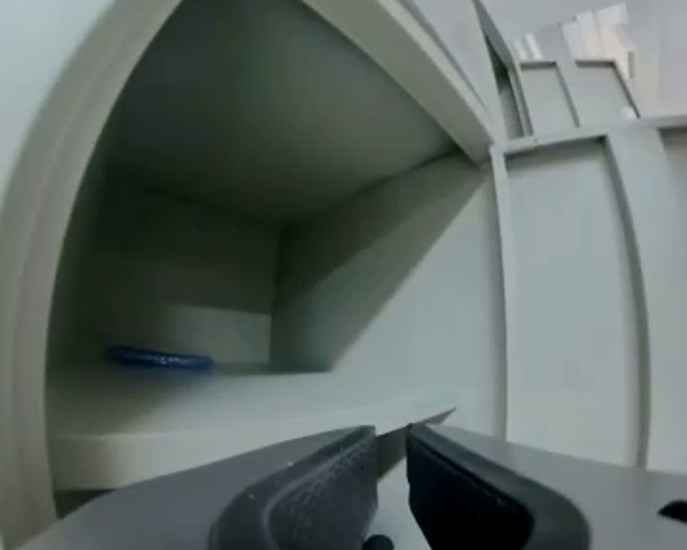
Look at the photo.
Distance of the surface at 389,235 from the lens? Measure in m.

0.329

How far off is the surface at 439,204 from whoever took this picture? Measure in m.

0.281

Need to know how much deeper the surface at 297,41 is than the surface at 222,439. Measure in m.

0.057

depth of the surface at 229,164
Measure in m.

0.333

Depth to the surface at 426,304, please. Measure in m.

0.272

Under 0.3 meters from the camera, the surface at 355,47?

Yep.

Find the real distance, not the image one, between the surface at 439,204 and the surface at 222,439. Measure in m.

0.267

